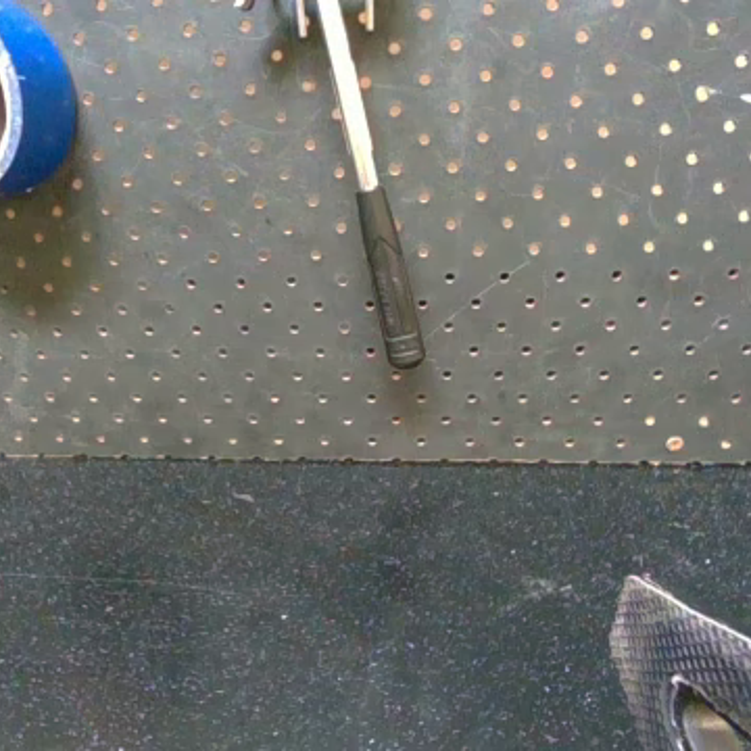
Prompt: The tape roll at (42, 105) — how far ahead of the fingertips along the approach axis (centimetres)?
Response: about 24.1 cm

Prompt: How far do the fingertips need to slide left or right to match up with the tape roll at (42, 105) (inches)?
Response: left: 4.6 in

